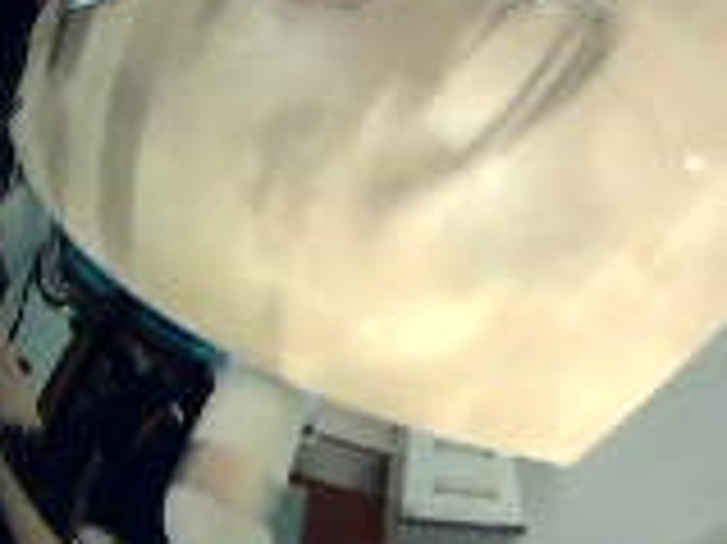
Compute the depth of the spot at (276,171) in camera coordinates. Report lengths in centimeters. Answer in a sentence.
Along the camera's viewing axis, the spot at (276,171) is 23.3 centimeters out.
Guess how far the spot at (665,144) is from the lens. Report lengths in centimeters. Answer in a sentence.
From where the picture was taken, the spot at (665,144) is about 14.3 centimeters away.
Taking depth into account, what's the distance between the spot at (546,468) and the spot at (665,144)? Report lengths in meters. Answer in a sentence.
The segment joining the spot at (546,468) and the spot at (665,144) has a length of 1.174 meters.
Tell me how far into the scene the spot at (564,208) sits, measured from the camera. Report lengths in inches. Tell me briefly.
The spot at (564,208) sits 7.3 inches from the camera.
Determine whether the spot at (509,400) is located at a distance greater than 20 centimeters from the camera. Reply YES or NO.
YES
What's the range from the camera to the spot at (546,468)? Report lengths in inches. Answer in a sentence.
In this image, the depth of the spot at (546,468) is roughly 37.5 inches.
